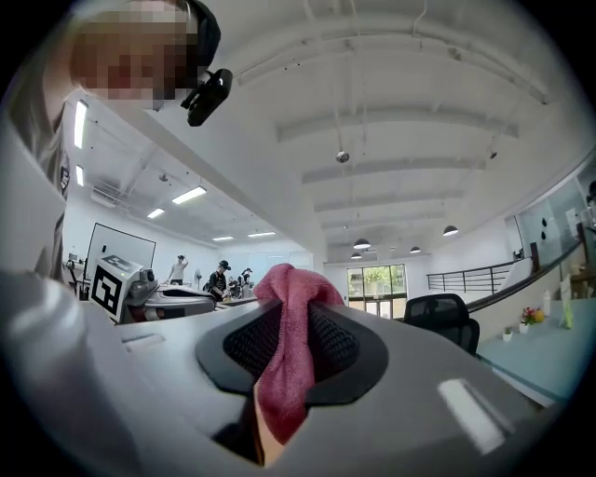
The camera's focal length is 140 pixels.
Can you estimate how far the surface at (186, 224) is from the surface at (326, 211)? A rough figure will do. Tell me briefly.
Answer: 5.7 m
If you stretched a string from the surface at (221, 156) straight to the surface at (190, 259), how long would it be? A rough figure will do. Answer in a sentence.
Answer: I'd say 5.8 m.
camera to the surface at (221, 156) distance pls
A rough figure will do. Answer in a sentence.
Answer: I'd estimate 1.2 m.
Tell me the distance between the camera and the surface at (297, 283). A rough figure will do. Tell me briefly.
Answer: Estimated at 0.1 m.
